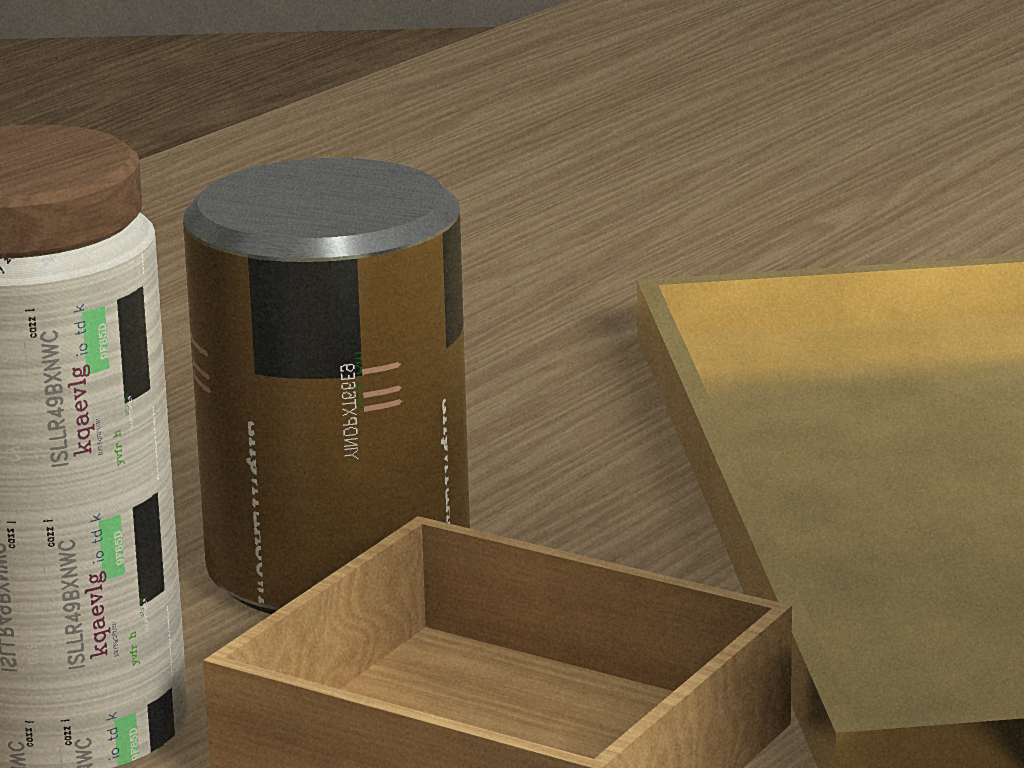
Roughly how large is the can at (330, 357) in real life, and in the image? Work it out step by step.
Physical size ~ 11.4 cm
Edge pixels: (317, 158), (344, 564)
Size in the image = sqrt((344 - 317)**2 + (564 - 158)**2) = 407 px
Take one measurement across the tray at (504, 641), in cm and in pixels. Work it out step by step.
Physical size ~ 13.9 cm
Edge pixels: (231, 641), (791, 641)
Size in the image = 791 - 231 = 560 px
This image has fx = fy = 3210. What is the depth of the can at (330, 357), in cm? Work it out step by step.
Depth = focal length * physical size / size in the image = 3210 * 11.4 / 407 = 89.9 cm
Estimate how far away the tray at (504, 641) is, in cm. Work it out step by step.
Depth = focal length * physical size / size in the image = 3210 * 13.9 / 560 = 79.7 cm
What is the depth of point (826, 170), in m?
1.213
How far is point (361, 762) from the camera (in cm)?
76.0
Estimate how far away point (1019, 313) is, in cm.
106.2
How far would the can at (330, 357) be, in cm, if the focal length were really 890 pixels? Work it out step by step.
Depth = focal length * physical size / size in the image = 890 * 11.4 / 407 = 24.9 cm
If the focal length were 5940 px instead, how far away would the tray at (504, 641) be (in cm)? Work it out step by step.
Depth = focal length * physical size / size in the image = 5940 * 13.9 / 560 = 147.4 cm
